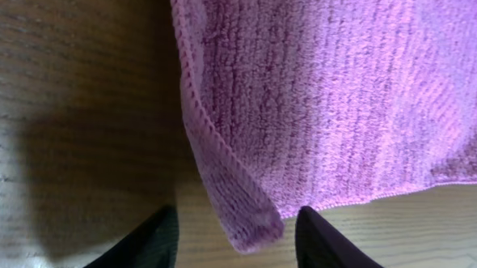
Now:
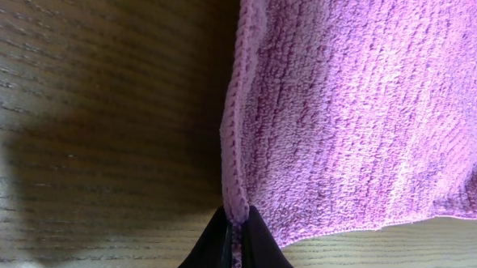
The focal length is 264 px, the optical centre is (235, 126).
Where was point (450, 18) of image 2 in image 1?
out of view
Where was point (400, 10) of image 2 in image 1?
out of view
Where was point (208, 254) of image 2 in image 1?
on the gripper
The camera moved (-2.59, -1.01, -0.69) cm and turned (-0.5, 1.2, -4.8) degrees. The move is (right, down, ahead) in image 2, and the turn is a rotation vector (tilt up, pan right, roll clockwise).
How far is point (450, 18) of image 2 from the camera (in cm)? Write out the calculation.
In image 1: out of view, so can't triangulate
Depth ≈ 14.2 cm
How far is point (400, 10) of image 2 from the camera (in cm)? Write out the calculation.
In image 1: out of view, so can't triangulate
Depth ≈ 12.2 cm
